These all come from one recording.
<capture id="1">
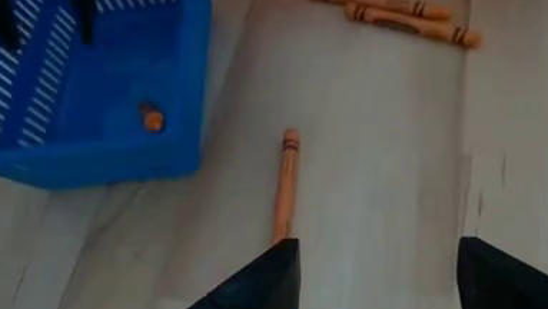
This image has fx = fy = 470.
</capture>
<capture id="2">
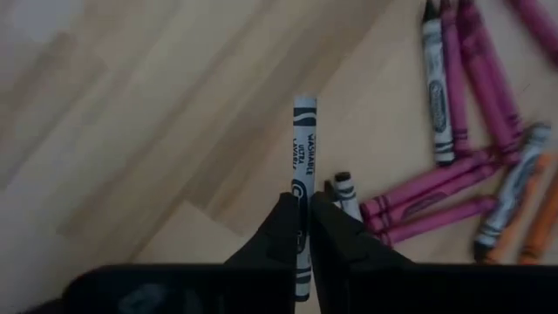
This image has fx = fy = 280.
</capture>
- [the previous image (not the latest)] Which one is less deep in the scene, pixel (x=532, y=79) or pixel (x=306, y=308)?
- pixel (x=306, y=308)
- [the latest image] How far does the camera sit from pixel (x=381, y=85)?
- 15.7 centimetres
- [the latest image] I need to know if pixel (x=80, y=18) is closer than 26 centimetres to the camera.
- yes
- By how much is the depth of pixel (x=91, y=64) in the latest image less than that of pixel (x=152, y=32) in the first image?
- 17.7 centimetres
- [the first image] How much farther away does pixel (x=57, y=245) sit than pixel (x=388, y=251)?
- 4.1 centimetres
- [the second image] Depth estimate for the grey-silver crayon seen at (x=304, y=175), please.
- 10.0 centimetres
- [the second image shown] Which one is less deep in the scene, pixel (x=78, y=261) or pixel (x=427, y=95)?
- pixel (x=78, y=261)
